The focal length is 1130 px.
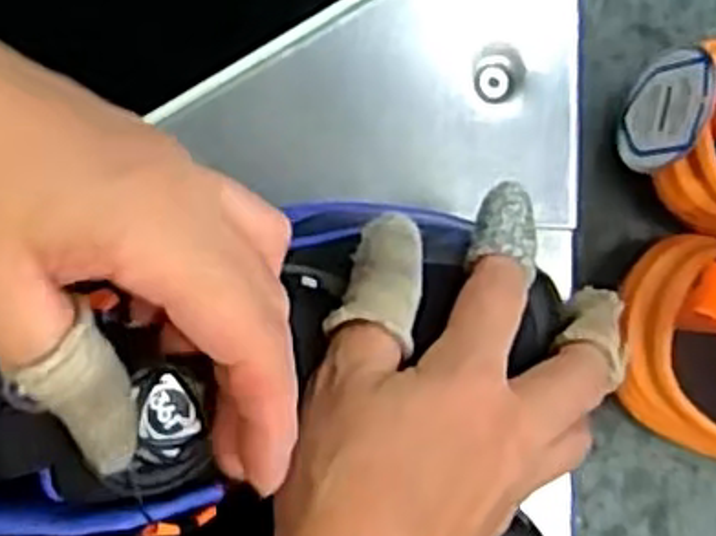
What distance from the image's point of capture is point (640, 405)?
427 mm

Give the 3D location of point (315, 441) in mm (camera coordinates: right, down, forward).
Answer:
(-11, 47, 302)

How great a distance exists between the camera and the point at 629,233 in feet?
1.491

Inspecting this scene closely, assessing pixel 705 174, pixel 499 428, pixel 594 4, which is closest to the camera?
pixel 499 428

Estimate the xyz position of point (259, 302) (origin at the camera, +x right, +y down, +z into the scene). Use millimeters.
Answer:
(-22, 8, 254)

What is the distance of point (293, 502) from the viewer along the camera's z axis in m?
0.293

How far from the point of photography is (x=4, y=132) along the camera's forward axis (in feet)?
0.771

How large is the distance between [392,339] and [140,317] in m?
0.073

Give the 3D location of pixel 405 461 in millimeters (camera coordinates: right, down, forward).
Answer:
(12, 51, 298)

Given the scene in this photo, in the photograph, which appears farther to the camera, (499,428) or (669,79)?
(669,79)

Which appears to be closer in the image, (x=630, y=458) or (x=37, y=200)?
(x=37, y=200)

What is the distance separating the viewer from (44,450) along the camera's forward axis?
0.928 feet

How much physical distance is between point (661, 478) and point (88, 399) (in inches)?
10.41

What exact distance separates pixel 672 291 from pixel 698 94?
0.234ft

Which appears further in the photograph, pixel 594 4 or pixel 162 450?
pixel 594 4

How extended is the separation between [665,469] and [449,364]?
166 millimetres

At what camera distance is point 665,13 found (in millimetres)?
465

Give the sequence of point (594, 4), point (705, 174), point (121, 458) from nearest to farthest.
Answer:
point (121, 458)
point (705, 174)
point (594, 4)

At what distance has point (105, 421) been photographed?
26.8 cm

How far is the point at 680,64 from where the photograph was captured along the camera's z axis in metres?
0.423

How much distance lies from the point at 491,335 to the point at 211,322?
10.7 centimetres

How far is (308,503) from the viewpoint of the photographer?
292mm

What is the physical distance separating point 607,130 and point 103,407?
0.263 m
